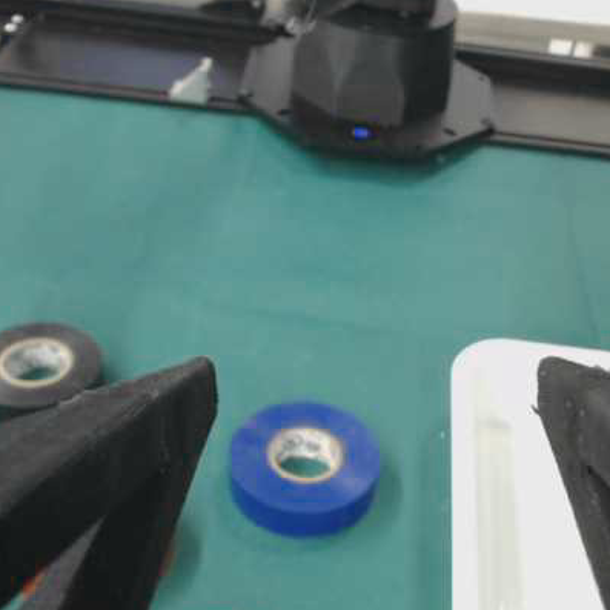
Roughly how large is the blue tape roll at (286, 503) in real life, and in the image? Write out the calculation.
Actual size: about 6.9 cm
Opposite edges: (231, 469), (378, 469)
Size in the image = 378 - 231 = 147 px
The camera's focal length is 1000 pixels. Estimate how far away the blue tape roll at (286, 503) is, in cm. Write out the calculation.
Depth = focal length * actual size / size in the image = 1000 * 6.9 / 147 = 46.9 cm
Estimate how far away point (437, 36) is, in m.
0.707
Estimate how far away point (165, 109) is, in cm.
75.4
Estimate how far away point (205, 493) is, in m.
0.473
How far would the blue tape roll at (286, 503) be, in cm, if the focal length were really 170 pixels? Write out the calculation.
Depth = focal length * actual size / size in the image = 170 * 6.9 / 147 = 8.0 cm
